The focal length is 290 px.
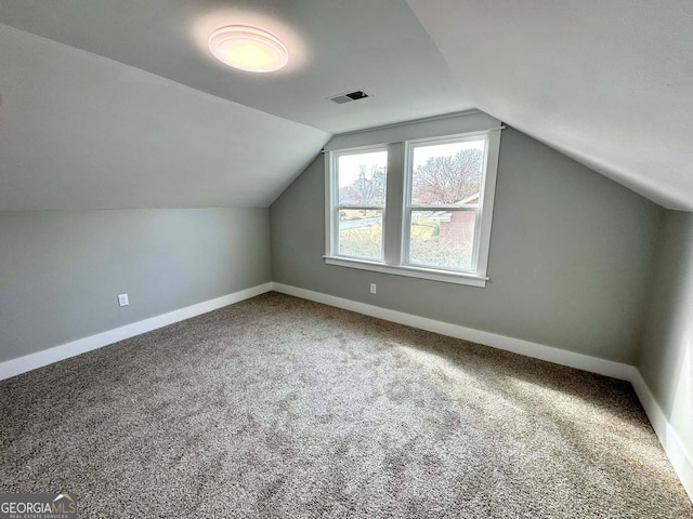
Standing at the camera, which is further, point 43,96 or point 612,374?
point 612,374

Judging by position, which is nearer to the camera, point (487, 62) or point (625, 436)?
point (487, 62)

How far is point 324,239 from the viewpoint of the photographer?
12.5ft

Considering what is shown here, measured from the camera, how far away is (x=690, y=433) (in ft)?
4.71

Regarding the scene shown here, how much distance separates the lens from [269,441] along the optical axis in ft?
5.45

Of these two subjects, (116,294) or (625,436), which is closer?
(625,436)

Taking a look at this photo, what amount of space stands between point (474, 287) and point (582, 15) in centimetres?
241

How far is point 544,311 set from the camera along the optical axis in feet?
8.25

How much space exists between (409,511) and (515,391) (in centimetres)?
126

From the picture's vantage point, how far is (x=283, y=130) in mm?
2883

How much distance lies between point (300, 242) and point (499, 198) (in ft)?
8.25

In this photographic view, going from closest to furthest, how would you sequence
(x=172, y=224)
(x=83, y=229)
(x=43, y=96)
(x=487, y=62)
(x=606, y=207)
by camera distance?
(x=487, y=62)
(x=43, y=96)
(x=606, y=207)
(x=83, y=229)
(x=172, y=224)

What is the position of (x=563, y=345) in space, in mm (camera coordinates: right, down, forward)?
(1847, 732, 2467)

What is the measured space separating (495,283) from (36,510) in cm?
324

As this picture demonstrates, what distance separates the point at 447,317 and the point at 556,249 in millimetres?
1145

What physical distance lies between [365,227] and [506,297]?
166cm

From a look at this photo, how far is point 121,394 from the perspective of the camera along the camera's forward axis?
2064 millimetres

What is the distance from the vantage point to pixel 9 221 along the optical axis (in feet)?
7.24

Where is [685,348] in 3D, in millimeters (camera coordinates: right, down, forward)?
(1849, 486, 1579)

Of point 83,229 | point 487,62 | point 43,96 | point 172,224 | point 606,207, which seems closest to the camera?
point 487,62

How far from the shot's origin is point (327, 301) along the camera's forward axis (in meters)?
3.93

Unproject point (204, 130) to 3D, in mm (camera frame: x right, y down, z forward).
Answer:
(-1189, -1081, 2422)

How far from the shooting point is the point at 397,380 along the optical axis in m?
2.25
